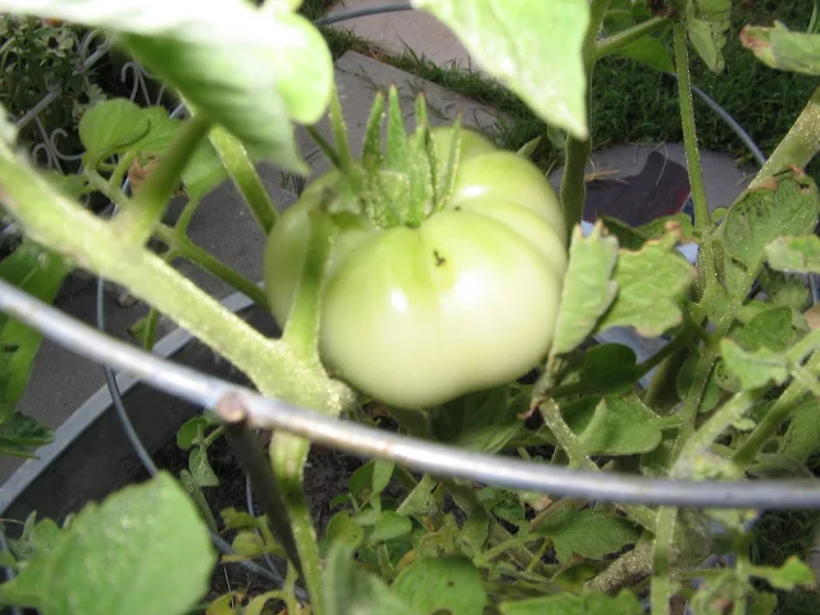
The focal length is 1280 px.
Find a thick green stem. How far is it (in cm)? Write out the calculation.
Location: (689, 131)
Opposite edges: (679, 21), (713, 269)
Span in the image = sqrt((713 - 679)^2 + (269 - 21)^2) = 250 px
True span ≈ 8.9 cm
Depth = focal length * true span / span in the image = 1280 * 8.9 / 250 = 45.6 cm
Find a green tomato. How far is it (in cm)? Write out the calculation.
Location: (434, 282)
Opposite edges: (281, 323), (563, 241)
Span in the image = sqrt((563 - 281)^2 + (323 - 241)^2) = 294 px
True span ≈ 8.1 cm
Depth = focal length * true span / span in the image = 1280 * 8.1 / 294 = 35.3 cm
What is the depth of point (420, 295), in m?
0.35
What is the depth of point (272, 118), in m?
0.27
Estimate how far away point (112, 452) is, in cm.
56.5
